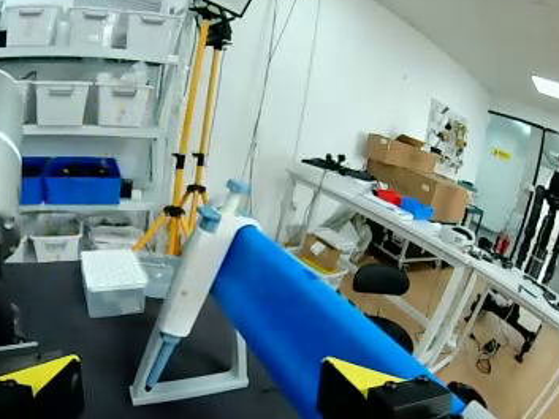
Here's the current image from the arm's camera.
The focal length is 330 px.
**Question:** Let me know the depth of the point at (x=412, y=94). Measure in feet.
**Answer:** about 11.7 ft

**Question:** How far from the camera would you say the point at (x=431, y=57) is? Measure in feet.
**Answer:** about 11.8 ft

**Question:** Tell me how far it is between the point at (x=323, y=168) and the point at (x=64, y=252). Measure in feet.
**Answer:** about 5.8 ft

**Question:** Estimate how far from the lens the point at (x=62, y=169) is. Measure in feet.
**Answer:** about 5.6 ft

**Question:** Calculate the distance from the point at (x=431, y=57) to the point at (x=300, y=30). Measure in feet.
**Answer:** about 6.8 ft

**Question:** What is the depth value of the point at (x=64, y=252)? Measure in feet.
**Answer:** about 5.1 ft

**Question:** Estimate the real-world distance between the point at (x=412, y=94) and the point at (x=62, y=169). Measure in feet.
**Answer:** about 11.8 ft

